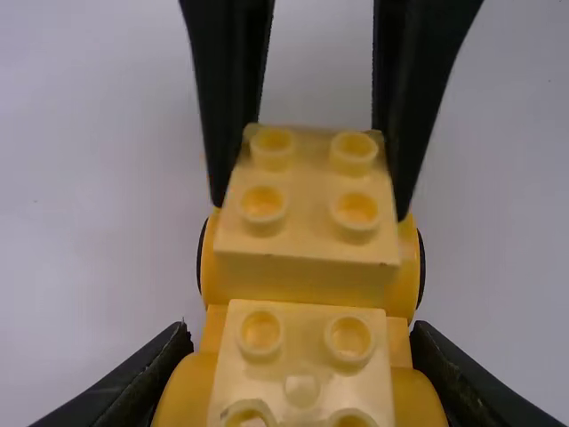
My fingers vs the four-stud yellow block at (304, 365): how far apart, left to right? Right: 0.2 centimeters.
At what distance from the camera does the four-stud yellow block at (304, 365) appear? 6.5 centimeters.
